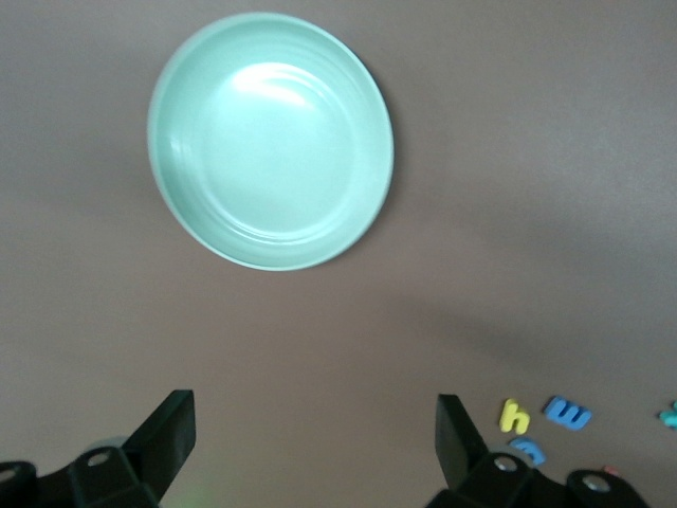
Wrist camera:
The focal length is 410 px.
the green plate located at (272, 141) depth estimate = 0.348m
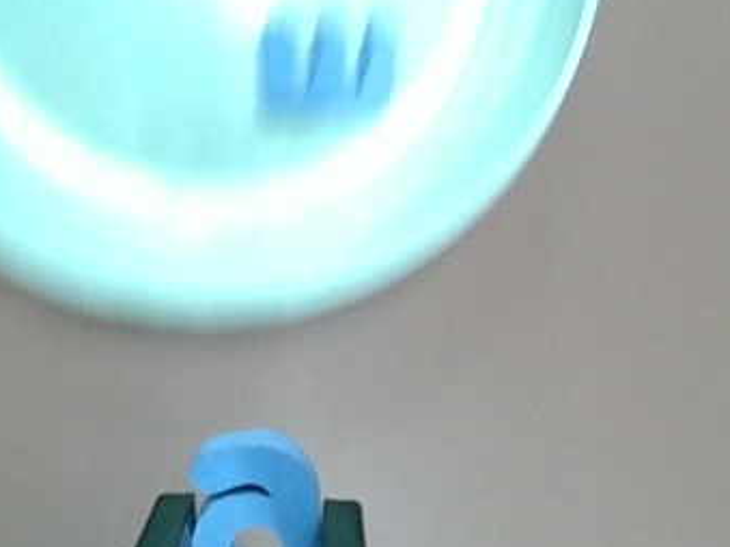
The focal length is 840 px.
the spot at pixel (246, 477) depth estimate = 0.142m
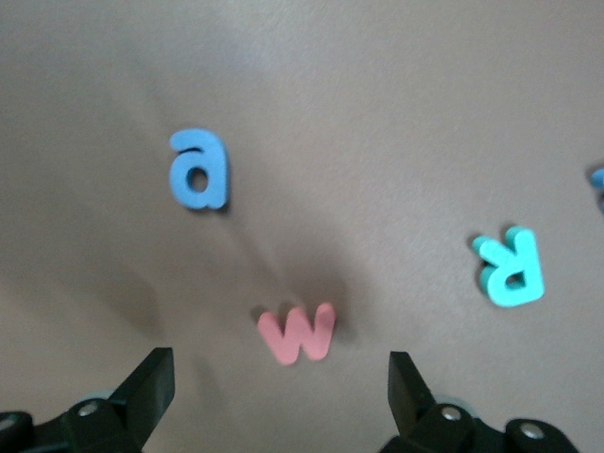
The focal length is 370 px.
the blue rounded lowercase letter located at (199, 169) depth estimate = 0.159m
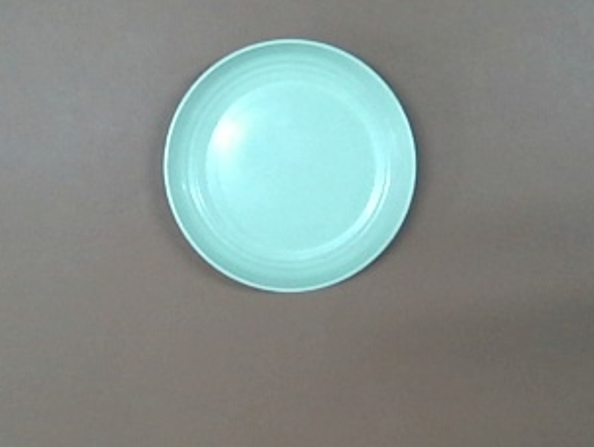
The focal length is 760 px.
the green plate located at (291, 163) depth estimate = 0.627m
